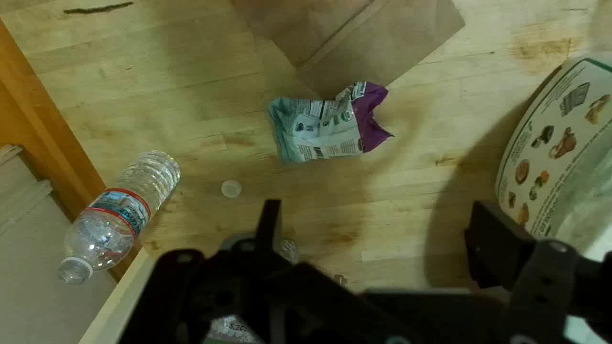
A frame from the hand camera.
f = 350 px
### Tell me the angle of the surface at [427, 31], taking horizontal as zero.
Around 1 deg.

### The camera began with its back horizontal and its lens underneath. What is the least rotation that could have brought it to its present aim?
Around 33 deg.

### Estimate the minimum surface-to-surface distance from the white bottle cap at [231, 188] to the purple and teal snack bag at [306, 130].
Around 4.1 inches.

